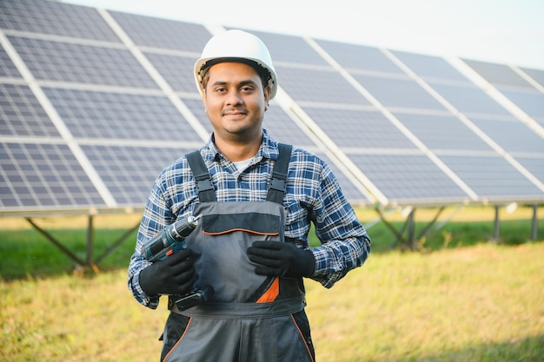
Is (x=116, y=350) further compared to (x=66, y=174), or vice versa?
(x=66, y=174)

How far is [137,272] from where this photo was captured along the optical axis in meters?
2.28

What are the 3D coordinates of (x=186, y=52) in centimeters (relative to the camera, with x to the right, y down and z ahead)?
(-150, -226, 1017)

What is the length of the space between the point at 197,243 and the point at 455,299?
543cm

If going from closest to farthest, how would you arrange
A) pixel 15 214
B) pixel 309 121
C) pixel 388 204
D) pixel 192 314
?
pixel 192 314 < pixel 15 214 < pixel 388 204 < pixel 309 121

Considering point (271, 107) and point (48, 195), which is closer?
point (48, 195)

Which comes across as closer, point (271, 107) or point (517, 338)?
point (517, 338)

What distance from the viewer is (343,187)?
8008 millimetres

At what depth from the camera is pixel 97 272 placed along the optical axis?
746 centimetres

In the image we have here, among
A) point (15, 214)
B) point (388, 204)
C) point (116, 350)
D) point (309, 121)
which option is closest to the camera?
point (116, 350)

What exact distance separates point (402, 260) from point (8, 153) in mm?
5579

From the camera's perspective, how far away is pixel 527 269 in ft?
27.5

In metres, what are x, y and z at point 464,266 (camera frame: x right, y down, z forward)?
(2.84, 1.26, 8.53)

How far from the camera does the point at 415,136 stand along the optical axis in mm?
10305

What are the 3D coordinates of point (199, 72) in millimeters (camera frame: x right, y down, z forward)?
(-318, -476, 2535)

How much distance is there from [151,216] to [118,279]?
5.12 meters

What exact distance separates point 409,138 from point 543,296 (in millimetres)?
3895

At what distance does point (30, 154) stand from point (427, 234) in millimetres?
7784

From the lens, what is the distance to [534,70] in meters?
16.7

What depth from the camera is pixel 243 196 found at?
7.47 ft

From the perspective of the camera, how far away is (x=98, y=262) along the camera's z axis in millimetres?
7598

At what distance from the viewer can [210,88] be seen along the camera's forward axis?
7.70ft

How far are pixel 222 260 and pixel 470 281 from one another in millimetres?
6260
